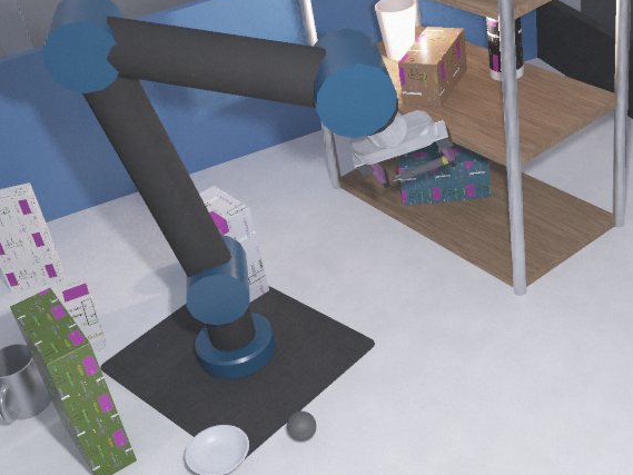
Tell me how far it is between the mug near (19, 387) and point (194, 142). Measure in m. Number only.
0.66
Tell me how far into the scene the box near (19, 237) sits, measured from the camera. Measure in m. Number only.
1.61
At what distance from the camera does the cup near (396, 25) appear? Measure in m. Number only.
1.58
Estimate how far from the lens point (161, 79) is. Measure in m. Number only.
1.10
